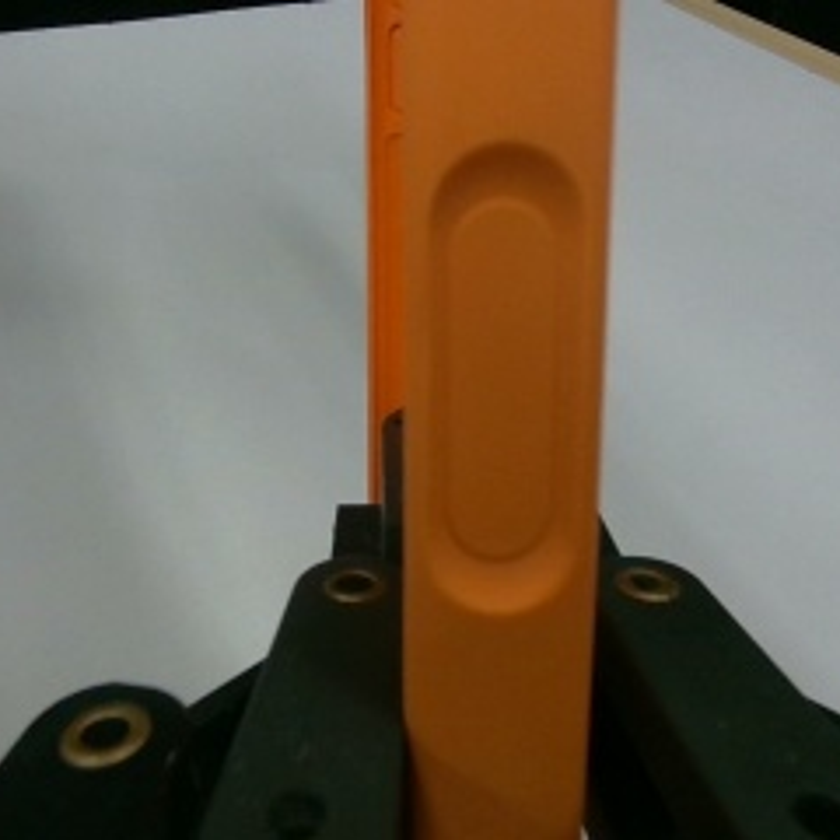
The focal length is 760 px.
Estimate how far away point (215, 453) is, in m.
0.218
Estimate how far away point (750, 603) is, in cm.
19.0
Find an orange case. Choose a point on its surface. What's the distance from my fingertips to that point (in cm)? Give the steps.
Where the fingertips would meet: at (454, 463), depth ~ 11.2 cm
Orange case: at (505, 61), depth ~ 4.4 cm
Forward = object depth - fingertip depth = 4.4 - 11.2 = -6.8 cm
Right of the fingertips ~ -0.2 cm
Down from the fingertips ~ -2.7 cm
Total distance = sqrt(forward**2 + right**2 + down**2) = sqrt((-6.8)**2 + (-0.2)**2 + (-2.7)**2) = 7.3 cm
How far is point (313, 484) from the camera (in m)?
0.212
